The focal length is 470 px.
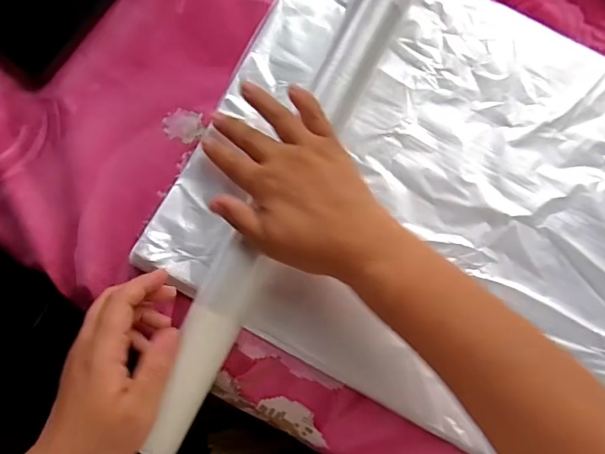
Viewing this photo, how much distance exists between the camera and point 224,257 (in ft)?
1.10

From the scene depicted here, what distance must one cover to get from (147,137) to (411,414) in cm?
29.1

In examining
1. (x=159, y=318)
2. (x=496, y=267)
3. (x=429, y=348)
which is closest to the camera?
(x=429, y=348)

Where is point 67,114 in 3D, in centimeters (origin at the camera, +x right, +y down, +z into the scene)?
(-18.9, -8.9, 37.0)

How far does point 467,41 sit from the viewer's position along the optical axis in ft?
1.26

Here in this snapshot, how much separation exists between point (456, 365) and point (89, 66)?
13.70 inches

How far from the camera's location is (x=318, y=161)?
1.011ft

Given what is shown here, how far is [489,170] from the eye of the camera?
371 mm

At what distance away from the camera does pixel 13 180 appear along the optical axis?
36.0 centimetres

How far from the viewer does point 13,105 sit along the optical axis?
36.9 centimetres

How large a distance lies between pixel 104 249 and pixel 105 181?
53 mm

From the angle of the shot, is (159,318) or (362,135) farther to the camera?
(362,135)

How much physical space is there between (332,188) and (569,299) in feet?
0.67

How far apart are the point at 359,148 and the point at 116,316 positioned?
8.36 inches

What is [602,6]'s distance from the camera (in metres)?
0.40

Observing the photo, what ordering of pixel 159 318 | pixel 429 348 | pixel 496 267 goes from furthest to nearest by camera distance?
1. pixel 496 267
2. pixel 159 318
3. pixel 429 348

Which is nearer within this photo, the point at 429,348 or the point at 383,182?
the point at 429,348

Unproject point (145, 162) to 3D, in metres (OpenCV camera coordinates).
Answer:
(-0.127, -0.050, 0.372)

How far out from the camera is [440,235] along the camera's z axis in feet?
1.20

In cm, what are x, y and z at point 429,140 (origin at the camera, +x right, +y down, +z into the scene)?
(9.5, -6.4, 37.3)

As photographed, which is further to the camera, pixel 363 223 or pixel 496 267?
pixel 496 267

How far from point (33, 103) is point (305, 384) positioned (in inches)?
12.14

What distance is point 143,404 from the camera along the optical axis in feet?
0.86
